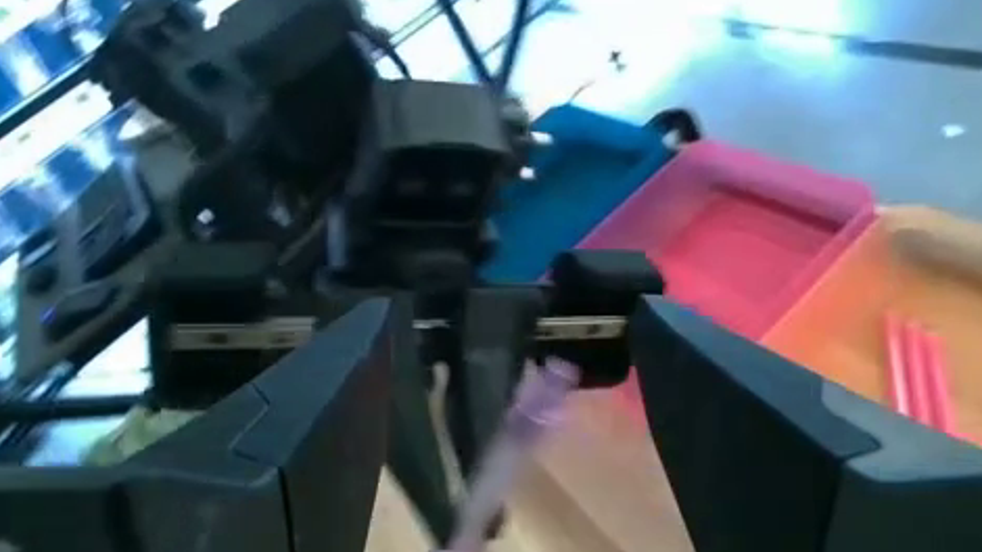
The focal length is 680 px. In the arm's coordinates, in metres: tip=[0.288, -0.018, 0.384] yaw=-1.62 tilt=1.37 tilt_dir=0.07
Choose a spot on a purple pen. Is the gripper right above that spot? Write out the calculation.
Purple pen: at (550, 383)
Going straight down, the gripper lands: below the picture
Error right in the picture ≈ -0.028 m
Error up in the picture ≈ 0.071 m
Picture right, in the arm's axes = (cos(yaw), sin(yaw)) = (cos(-1.62), sin(-1.62)) = (-0.049, -0.999)
Picture up, in the arm's axes = (-sin(yaw), cos(yaw)) = (0.999, -0.049)
Move = error right × picture right + error up × picture up = -0.028 × (-0.049, -0.999) + 0.071 × (0.999, -0.049) = (0.072, 0.024) m
Goal = tip + move = (0.288, -0.018) + (0.072, 0.024) = (0.360, 0.006) m
Distance to move = √(0.072² + 0.024²) = 0.076 m
Lined up (within 0.02 m)? 0.076 ≥ 0.02, so no
